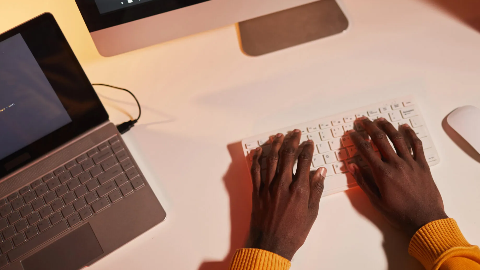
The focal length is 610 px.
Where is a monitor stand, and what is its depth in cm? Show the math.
Pixel: (291, 27)
Edge pixels: (240, 40), (343, 14)
Span in the image = sqrt((343 - 240)**2 + (40 - 14)**2) = 106 px
Actual span ~ 18.8 cm
Distance = focal length * actual span / span in the image = 610 * 18.8 / 106 = 108.2 cm
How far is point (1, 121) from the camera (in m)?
0.855
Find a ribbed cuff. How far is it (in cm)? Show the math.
Pixel: (435, 241)
Edge pixels: (411, 255), (459, 228)
Span in the image = sqrt((459 - 411)**2 + (255 - 228)**2) = 55 px
Actual span ~ 7.3 cm
Distance = focal length * actual span / span in the image = 610 * 7.3 / 55 = 81.0 cm
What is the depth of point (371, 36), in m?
1.064
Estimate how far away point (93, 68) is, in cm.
105.7
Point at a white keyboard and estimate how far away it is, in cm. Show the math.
Pixel: (343, 145)
Edge pixels: (246, 159), (424, 124)
Span in the image = sqrt((424 - 246)**2 + (159 - 124)**2) = 181 px
Actual span ~ 27.5 cm
Distance = focal length * actual span / span in the image = 610 * 27.5 / 181 = 92.7 cm
